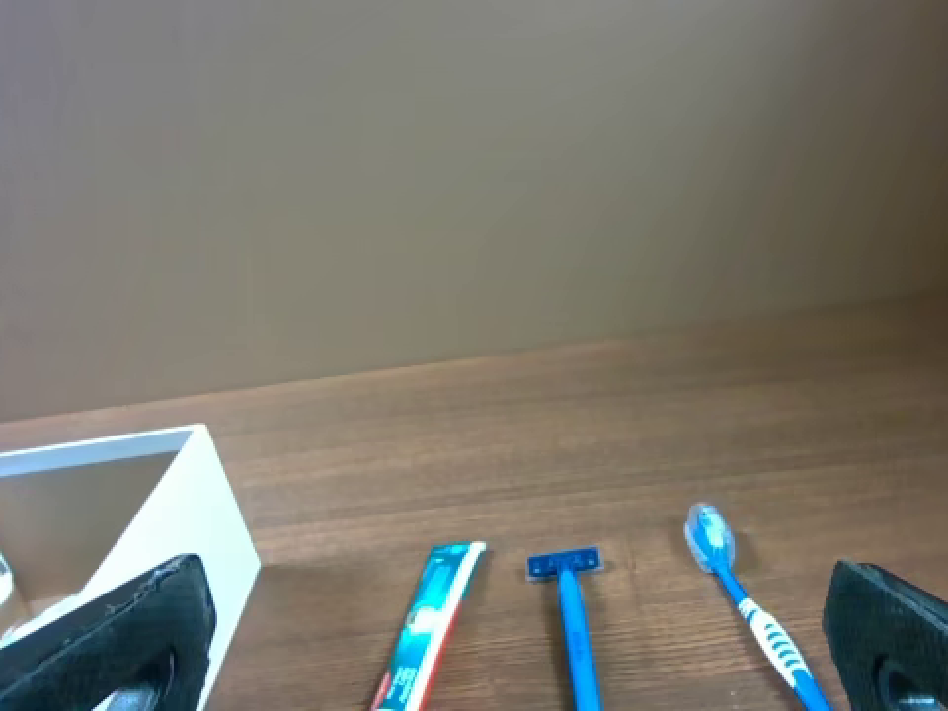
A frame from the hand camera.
1. To stack the blue toothbrush at [710, 536] on top of the toothpaste tube at [451, 561], which way across the picture must the blue toothbrush at [710, 536] be moved, left or right?
Left.
2. If the wrist camera rolled 180 degrees about its lens axis, on which side of the toothpaste tube at [451, 561] would the blue toothbrush at [710, 536] appear, right or left?
Left.
3. Say someone nudges the box at [95, 506] straight away from the middle of the picture. Would it slide right or left?
Left.
